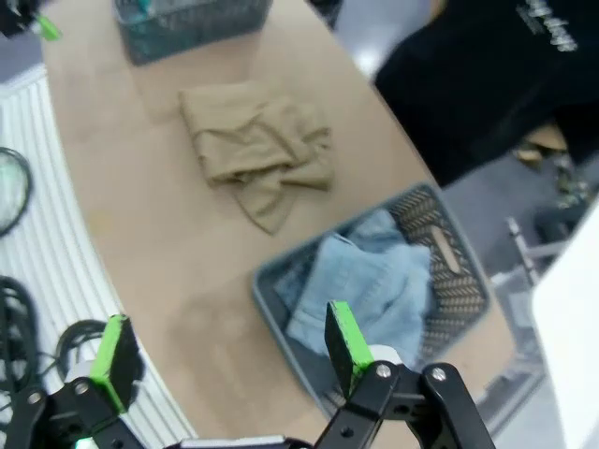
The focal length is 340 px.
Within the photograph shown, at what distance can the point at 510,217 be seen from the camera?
72.09 inches

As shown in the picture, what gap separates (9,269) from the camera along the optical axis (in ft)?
1.705

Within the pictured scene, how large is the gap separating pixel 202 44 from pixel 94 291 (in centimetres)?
52.6

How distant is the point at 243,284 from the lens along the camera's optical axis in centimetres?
50.8

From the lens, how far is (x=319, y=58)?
646 millimetres

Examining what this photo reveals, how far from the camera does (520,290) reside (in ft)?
4.900

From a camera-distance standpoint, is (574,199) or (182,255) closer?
(182,255)

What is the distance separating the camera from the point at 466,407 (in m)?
0.080

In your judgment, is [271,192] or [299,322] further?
[271,192]

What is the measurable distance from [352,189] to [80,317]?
0.577 m

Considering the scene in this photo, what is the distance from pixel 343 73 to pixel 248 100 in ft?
0.773

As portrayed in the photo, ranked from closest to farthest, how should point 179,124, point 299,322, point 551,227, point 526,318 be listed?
point 299,322, point 179,124, point 526,318, point 551,227

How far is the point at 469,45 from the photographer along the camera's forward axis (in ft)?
1.557

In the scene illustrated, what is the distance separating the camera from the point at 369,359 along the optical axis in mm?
104

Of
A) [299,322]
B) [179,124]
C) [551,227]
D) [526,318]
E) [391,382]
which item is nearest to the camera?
[391,382]

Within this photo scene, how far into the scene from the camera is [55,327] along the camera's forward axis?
532 millimetres

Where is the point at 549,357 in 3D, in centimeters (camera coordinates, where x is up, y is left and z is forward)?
(-30.4, -60.8, 61.9)

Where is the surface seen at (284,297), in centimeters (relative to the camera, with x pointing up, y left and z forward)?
(-9.9, 2.4, 50.7)

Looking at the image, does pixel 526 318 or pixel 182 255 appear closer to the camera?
pixel 182 255

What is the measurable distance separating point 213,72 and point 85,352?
59.4 cm

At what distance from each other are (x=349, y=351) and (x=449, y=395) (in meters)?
0.038

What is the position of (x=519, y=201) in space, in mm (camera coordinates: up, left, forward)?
(206, -1450, 1892)

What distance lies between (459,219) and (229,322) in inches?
61.89
